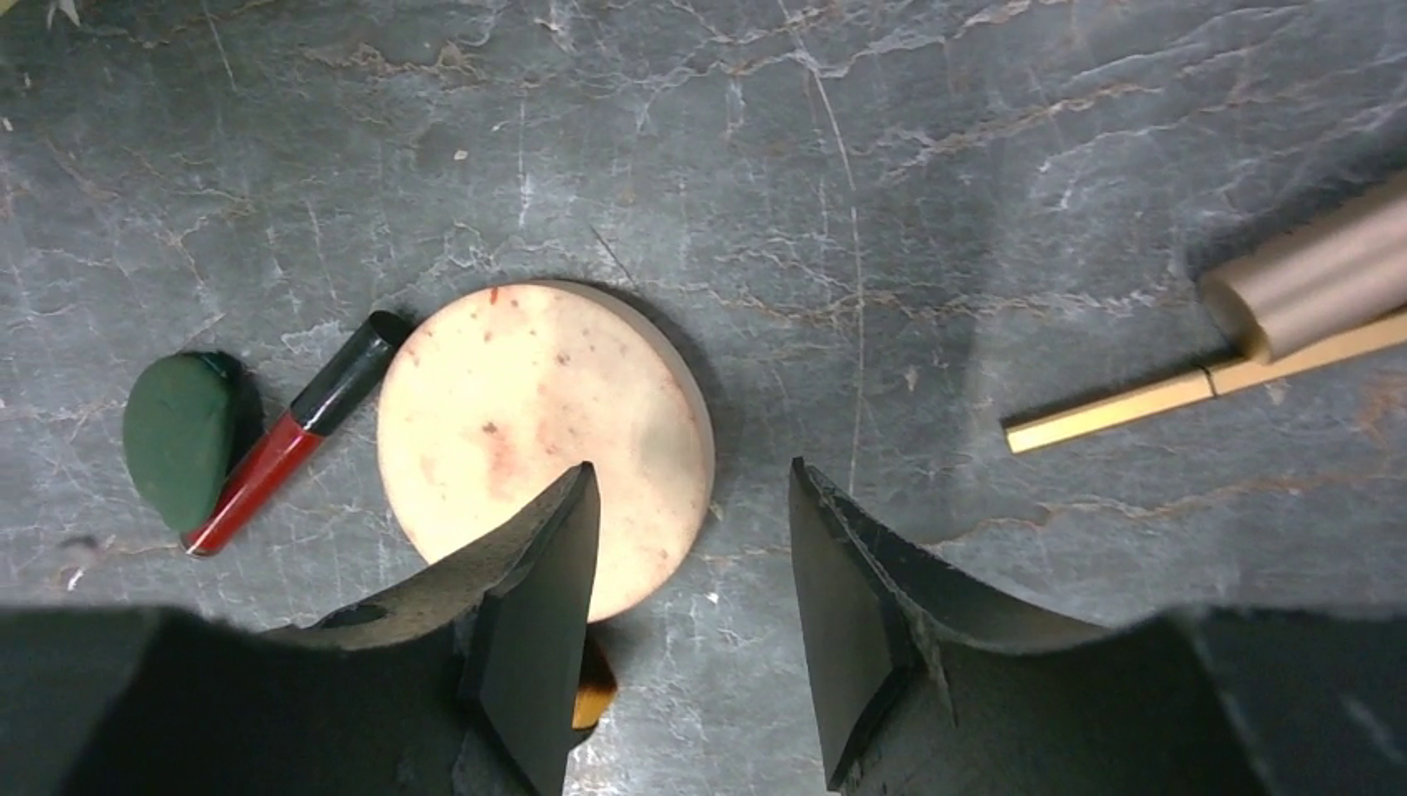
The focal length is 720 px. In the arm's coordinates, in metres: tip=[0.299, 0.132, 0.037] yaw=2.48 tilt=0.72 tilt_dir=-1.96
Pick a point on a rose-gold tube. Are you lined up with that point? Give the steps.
Rose-gold tube: pixel (1321, 281)
Where the gripper would land if lowered vertically: (711, 457)
Gap right in the image ≈ 0.111 m
Gap up in the image ≈ 0.041 m
Image right, in the arm's axes = (cos(yaw), sin(yaw)) = (cos(2.48), sin(2.48)) = (-0.789, 0.614)
Image up, in the arm's axes = (-sin(yaw), cos(yaw)) = (-0.614, -0.789)
Move = gap right · image right + gap up · image up = 0.111 · (-0.789, 0.614) + 0.041 · (-0.614, -0.789) = (-0.113, 0.036) m
Goal = tip + move = (0.299, 0.132) + (-0.113, 0.036) = (0.186, 0.168) m
Length of the move = √((-0.113)² + 0.036²) = 0.119 m
Lined up (within 0.02 m)? 0.119 ≥ 0.02, so no
